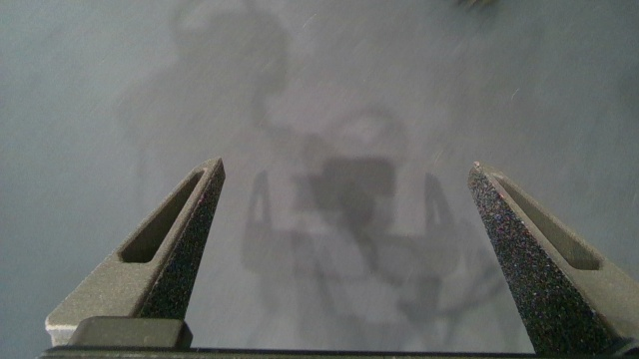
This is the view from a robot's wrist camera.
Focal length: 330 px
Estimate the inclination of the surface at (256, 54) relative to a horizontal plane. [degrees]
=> Around 0°.
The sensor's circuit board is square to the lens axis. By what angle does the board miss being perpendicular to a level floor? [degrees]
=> Around 88°.
